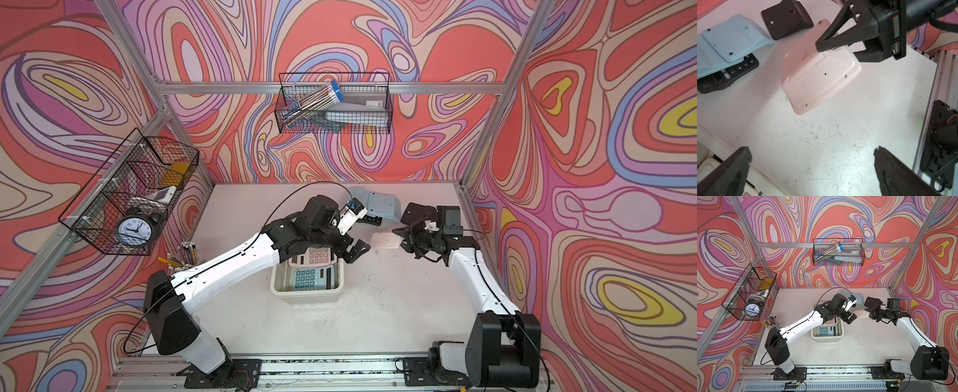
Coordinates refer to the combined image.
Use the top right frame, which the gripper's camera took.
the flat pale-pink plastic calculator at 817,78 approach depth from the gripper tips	10 centimeters
